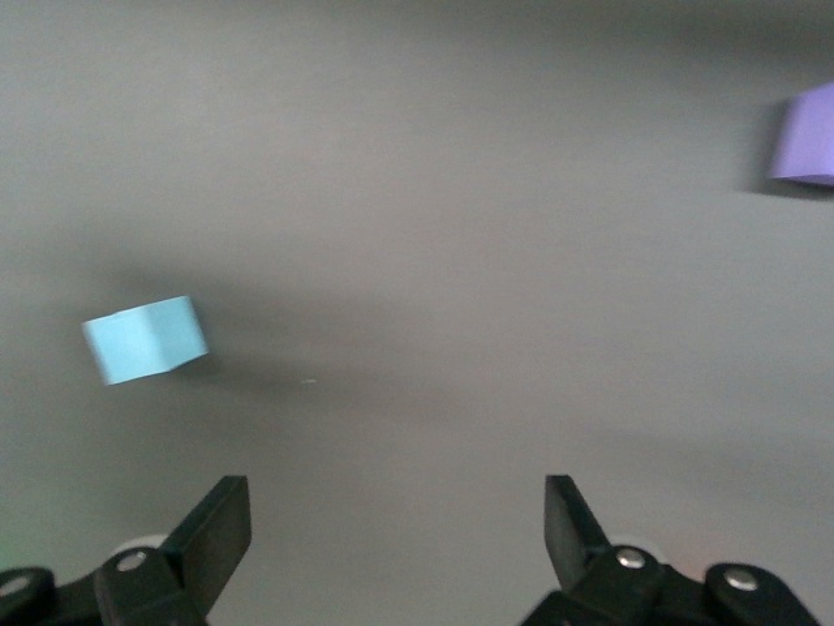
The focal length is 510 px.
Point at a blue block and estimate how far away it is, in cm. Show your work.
Location: (145, 338)
Edge pixels: (137, 306), (154, 373)
Span in the image = √((154 − 137)² + (373 − 306)²) = 69 px
Physical span ≈ 5.9 cm
Distance from the camera = focal length × physical span / span in the image = 510 × 5.9 / 69 = 43.6 cm
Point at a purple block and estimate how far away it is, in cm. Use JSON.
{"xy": [805, 134], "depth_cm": 34.8}
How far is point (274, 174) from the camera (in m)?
0.440
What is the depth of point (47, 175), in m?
0.478
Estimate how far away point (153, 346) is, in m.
0.429
